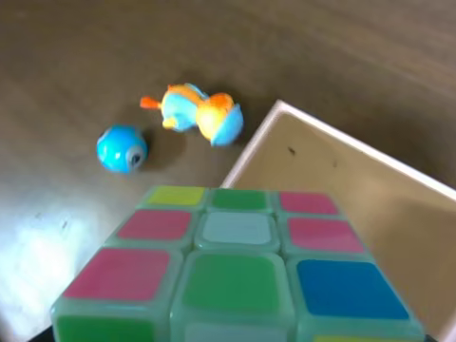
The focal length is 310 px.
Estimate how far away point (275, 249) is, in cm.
6.7
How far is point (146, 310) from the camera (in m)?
0.053
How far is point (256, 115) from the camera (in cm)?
37.3
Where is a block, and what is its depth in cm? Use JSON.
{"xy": [233, 307], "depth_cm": 5.2}
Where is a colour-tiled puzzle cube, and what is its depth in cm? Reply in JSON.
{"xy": [229, 265], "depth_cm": 6.2}
